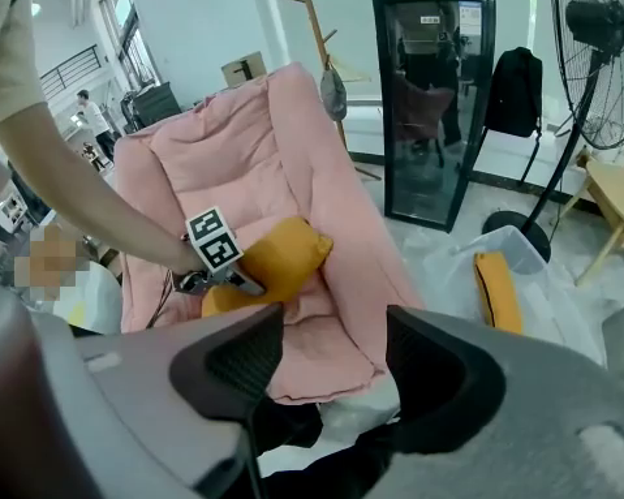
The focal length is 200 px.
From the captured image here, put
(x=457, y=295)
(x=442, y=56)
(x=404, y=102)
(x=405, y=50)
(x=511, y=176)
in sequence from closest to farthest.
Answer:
(x=442, y=56), (x=405, y=50), (x=404, y=102), (x=457, y=295), (x=511, y=176)

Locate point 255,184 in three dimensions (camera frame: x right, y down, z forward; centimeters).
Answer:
(-16.4, -18.2, 53.6)

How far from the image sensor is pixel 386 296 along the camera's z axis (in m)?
0.310

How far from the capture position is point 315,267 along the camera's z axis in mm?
423

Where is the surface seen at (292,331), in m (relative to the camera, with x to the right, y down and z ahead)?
(-0.046, 0.189, 0.451)

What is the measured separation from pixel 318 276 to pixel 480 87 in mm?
744

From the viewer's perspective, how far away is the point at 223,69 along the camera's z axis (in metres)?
1.288

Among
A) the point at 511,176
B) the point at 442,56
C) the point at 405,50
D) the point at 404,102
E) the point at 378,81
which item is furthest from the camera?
the point at 378,81

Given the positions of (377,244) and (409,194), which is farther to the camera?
(409,194)

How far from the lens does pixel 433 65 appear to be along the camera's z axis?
372mm

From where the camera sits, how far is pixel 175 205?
1.706ft

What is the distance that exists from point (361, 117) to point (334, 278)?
4.253ft

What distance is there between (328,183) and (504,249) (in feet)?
2.481

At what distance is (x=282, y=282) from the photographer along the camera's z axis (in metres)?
0.417

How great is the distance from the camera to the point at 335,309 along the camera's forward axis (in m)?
0.428

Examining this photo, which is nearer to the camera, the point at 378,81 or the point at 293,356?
the point at 293,356

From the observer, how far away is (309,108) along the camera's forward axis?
389 mm

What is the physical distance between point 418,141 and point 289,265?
0.674 meters

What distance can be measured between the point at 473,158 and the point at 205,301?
0.970 meters

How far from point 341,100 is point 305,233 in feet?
2.533

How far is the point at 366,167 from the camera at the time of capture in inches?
55.06

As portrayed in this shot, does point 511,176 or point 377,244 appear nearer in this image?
point 377,244

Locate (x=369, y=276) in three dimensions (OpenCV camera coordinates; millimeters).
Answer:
(97, 49, 333)
